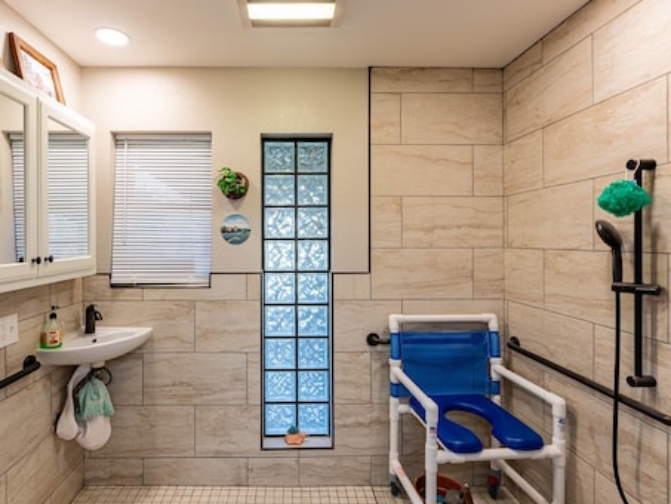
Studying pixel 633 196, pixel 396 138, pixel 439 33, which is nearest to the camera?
pixel 633 196

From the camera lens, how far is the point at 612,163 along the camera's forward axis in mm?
1732

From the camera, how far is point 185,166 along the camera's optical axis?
233 cm

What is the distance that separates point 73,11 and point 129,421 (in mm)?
2114

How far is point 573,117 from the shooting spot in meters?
1.93

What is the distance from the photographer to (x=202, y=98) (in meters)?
2.27

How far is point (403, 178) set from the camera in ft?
7.97

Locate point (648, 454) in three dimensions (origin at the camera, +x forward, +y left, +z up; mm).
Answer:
(1610, -1089, -710)

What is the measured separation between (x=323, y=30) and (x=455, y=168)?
1.08 metres

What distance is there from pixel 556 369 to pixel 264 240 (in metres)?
1.61

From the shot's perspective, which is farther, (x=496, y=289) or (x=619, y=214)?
(x=496, y=289)

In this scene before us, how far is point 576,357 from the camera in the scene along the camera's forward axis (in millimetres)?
1948

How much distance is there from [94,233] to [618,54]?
248 centimetres

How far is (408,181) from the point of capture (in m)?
2.43

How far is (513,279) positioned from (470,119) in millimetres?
947

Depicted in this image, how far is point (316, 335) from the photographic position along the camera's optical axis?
2.52 m

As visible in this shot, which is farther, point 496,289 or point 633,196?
point 496,289

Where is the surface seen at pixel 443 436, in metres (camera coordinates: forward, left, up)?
(1.81, -0.44, -0.77)

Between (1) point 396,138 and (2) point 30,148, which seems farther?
(1) point 396,138

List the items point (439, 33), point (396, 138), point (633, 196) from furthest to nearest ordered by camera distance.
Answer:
1. point (396, 138)
2. point (439, 33)
3. point (633, 196)

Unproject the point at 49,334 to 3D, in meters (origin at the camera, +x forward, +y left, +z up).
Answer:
(1.83, 1.37, -0.39)

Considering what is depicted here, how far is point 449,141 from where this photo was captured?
245 centimetres

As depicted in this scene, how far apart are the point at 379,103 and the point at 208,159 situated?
105 centimetres
